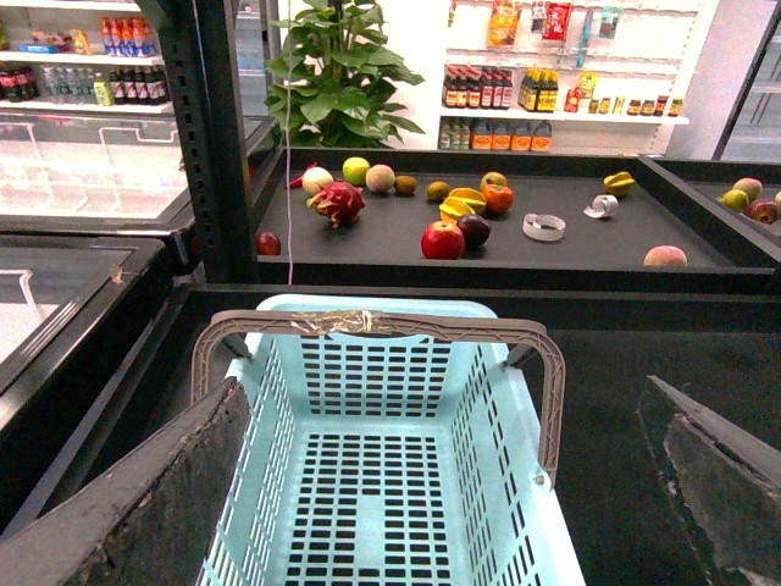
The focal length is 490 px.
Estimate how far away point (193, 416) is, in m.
0.086
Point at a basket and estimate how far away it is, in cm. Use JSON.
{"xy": [388, 470], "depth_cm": 63.9}
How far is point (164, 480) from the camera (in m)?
0.072
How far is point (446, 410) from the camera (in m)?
0.697
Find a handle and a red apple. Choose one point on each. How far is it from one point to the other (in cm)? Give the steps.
Handle: at (525, 332), depth ≈ 39.6 cm
Red apple: at (443, 243), depth ≈ 108.8 cm
Offset in the image plane ≈ 15.2 cm
Depth offset = 108.8 - 39.6 = 69.2 cm
Straight-line distance = √(offset in the image plane² + depth offset²) = √(15.2² + 69.2²) = 70.8 cm
